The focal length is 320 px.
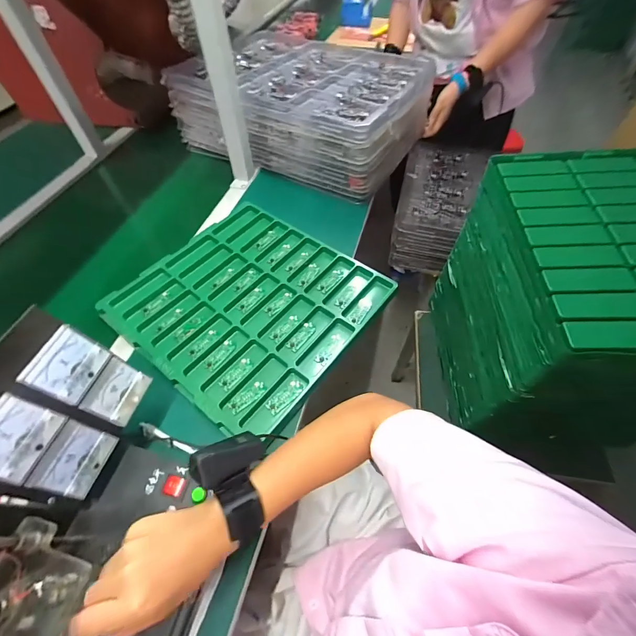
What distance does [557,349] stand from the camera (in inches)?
15.52

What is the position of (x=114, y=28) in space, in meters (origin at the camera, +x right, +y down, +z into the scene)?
(-0.718, -1.021, 1.121)

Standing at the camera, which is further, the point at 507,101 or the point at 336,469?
the point at 507,101

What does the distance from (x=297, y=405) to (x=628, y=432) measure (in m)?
0.722

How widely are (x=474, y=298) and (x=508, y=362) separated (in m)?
0.175

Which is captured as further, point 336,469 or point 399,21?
point 399,21

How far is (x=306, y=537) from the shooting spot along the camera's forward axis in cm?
51.2

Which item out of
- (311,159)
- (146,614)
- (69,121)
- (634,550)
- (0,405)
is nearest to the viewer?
(634,550)

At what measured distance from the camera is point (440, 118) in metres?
0.883

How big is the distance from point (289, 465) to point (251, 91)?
30.90 inches

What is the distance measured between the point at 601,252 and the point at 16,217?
116.6 centimetres

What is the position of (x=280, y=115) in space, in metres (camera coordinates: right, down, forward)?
(-0.082, -0.443, 0.695)

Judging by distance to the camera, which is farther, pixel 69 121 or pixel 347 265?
pixel 69 121

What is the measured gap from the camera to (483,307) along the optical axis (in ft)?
1.958

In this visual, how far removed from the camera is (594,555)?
168 mm

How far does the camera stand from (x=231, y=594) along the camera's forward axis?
1.199 ft

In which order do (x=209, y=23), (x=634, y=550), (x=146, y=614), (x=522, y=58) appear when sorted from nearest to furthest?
(x=634, y=550) < (x=146, y=614) < (x=209, y=23) < (x=522, y=58)

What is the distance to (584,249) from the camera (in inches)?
22.01

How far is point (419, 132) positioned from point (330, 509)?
917 millimetres

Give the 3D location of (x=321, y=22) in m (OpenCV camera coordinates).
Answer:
(0.016, -1.384, 1.486)

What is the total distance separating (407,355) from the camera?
1.168 meters

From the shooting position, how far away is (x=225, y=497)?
0.295m

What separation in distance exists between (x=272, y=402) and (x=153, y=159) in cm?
95.8
